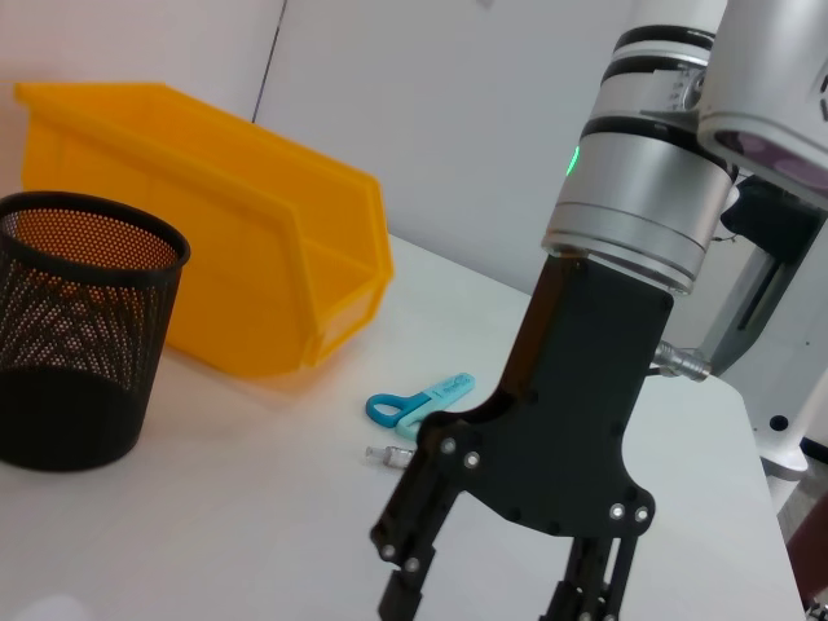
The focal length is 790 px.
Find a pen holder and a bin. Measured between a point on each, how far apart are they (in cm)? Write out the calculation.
Pen holder: at (65, 417), depth ~ 34.7 cm
Bin: at (289, 272), depth ~ 43.6 cm
Offset across the image ~ 10.8 cm
Depth offset = 43.6 - 34.7 = 8.9 cm
Total distance = sqrt(offset across the image**2 + depth offset**2) = sqrt(10.8**2 + 8.9**2) = 14.0 cm
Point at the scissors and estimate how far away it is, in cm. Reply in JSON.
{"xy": [412, 408], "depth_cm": 50.9}
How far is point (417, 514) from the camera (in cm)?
23.5
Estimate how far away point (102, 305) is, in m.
0.329
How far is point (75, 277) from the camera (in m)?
0.317
